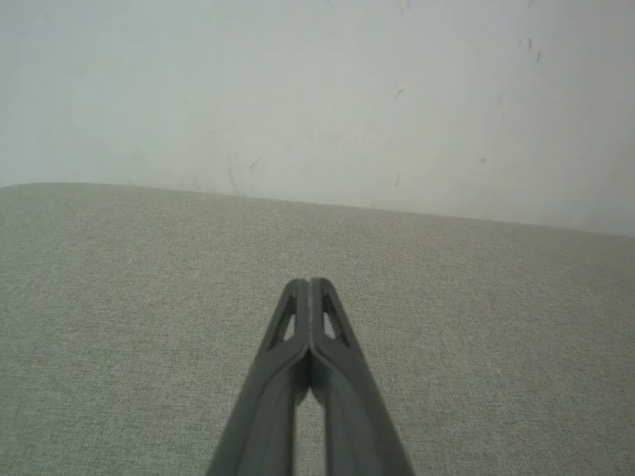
Operator: In this photo, does point <287, 57> lie less than 80 cm from the point the shot was taken from? Return a boolean.
Robot: true
Operator: Which is farther away in this picture, point <81, 40> or point <449, 421>?
Robot: point <81, 40>
Operator: How distant is point <156, 142> from point <435, 332>?
Robot: 50.6 cm
Operator: Would you say point <435, 332> is behind point <97, 159>, depth-wise, from the camera's view? Return a boolean.
Robot: false
Operator: Work out how far point <20, 277> is from the camera's viewpoint.
Robot: 30.2 cm
Operator: Depth to point <156, 142>, please.
Robot: 59.6 cm
